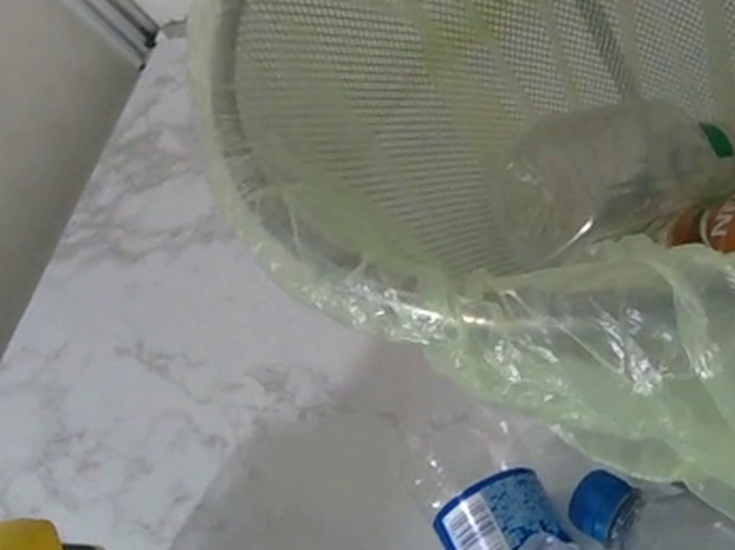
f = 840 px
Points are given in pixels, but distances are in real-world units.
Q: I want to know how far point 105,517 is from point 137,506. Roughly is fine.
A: 0.03 meters
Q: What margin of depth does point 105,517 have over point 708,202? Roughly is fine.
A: 0.21 meters
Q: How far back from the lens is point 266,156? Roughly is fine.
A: 0.23 meters
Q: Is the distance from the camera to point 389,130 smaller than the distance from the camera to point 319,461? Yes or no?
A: yes
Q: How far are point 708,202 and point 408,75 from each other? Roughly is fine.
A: 0.16 meters
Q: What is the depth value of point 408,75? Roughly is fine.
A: 0.34 meters
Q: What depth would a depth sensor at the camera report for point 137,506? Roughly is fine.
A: 0.58 meters
